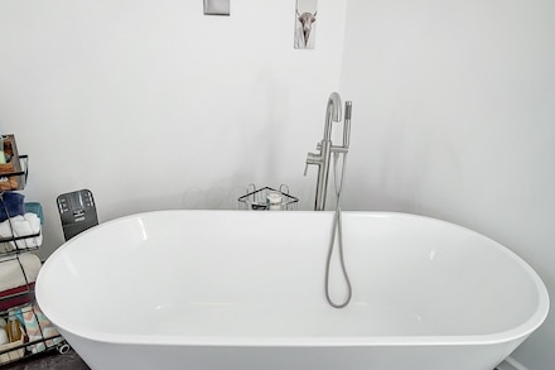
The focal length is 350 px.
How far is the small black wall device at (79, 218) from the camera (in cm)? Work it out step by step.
Edges: (66, 192), (76, 235)
Physical span ≈ 18.3 cm
Span in the image = √((76 − 66)² + (235 − 192)²) = 44 px
Distance from the camera = focal length × physical span ÷ span in the image = 350 × 18.3 ÷ 44 = 145.6 cm
